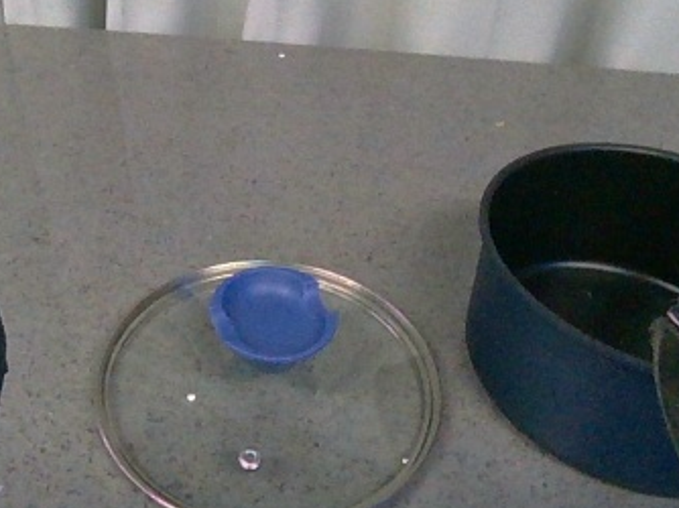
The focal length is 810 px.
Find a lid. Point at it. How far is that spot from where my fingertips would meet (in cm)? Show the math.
Where the fingertips would meet: pixel (316, 329), depth ≈ 10.2 cm
Lid: pixel (244, 439), depth ≈ 37.4 cm
Forward = object depth - fingertip depth = 37.4 - 10.2 = 27.2 cm
Right of the fingertips ≈ -0.9 cm
Down from the fingertips ≈ 10.8 cm
Total distance = √(forward² + right² + down²) = √(27.2² + (-0.9)² + 10.8²) = 29.3 cm
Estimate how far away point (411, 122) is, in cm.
62.9
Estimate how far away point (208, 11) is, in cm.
75.3
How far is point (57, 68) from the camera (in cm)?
70.6
